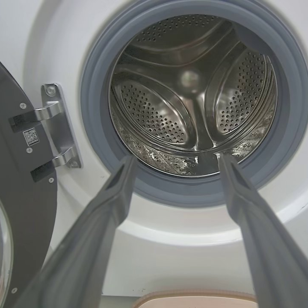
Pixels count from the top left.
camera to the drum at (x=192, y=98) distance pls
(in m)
0.675m
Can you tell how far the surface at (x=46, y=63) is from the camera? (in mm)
308mm
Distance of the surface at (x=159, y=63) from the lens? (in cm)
63.2cm
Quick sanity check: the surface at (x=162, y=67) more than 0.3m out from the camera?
yep
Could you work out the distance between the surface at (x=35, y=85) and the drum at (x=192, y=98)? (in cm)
46.8cm
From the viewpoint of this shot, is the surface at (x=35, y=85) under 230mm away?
nope
